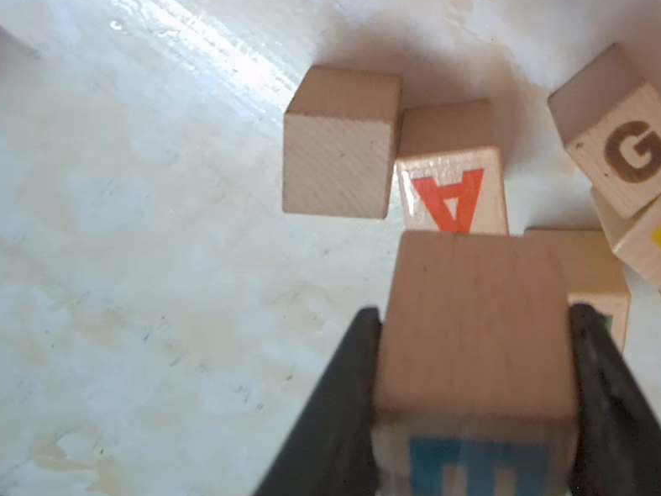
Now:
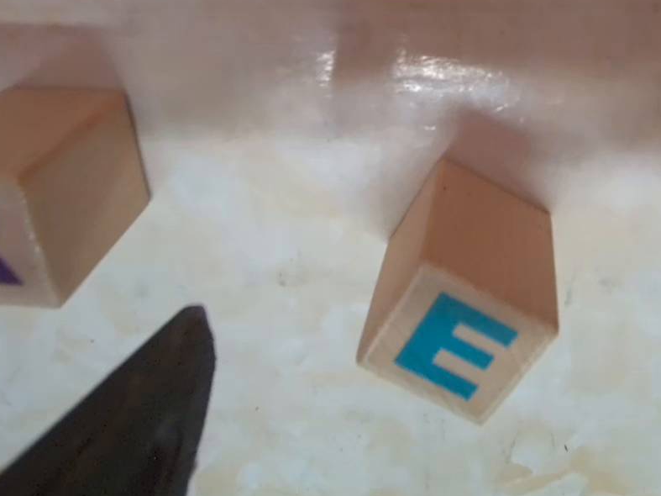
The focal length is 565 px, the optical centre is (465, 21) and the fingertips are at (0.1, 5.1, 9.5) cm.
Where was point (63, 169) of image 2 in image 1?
out of view
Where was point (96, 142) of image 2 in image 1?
out of view
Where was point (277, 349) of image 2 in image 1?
out of view
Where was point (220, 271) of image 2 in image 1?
out of view
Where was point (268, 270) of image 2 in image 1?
out of view
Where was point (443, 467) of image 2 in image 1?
[2, 423]
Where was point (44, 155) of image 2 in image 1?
out of view
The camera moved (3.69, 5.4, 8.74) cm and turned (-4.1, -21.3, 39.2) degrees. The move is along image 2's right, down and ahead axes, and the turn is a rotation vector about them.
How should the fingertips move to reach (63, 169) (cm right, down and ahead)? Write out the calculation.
Same point in image 1: out of view, so can't triangulate
Depth by eye ≈ 10.9 cm
Right of the camera ≈ -7.8 cm
Down from the camera ≈ 2.7 cm
Offset = (right, down, depth) − fingertips = (-7.8, 2.7, 10.9) − (0.1, 5.1, 9.5) = (-7.9, -2.4, 1.4) cm
Between the fingers? no
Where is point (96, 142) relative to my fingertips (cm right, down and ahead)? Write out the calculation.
Same point in image 1: out of view, so can't triangulate
Depth by eye ≈ 11.7 cm
Right of the camera ≈ -7.7 cm
Down from the camera ≈ 2.3 cm
Offset = (right, down, depth) − fingertips = (-7.7, 2.3, 11.7) − (0.1, 5.1, 9.5) = (-7.8, -2.8, 2.2) cm
Between the fingers? no
